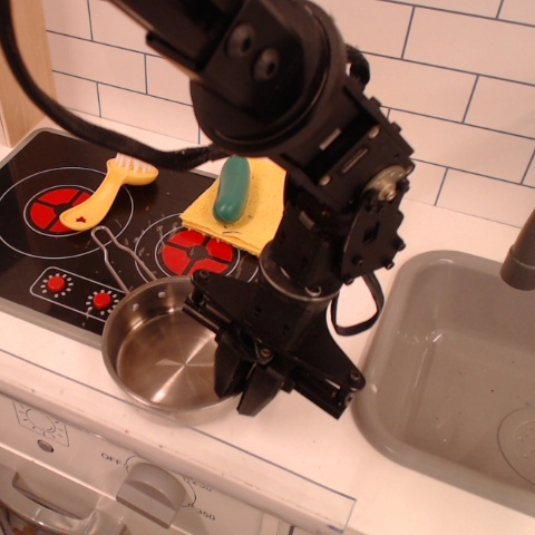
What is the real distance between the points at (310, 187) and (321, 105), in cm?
4.7
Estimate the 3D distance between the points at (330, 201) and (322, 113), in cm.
6.2
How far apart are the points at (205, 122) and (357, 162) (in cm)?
6.0
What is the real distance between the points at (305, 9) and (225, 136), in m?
0.044
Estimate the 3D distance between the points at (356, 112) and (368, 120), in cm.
0.7
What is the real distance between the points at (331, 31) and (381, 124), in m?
0.047
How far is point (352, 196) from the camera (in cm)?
25.4
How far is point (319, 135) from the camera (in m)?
0.225
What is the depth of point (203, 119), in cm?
21.5
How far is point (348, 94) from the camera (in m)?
0.220
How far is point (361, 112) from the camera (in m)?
0.234
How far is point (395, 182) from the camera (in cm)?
26.2
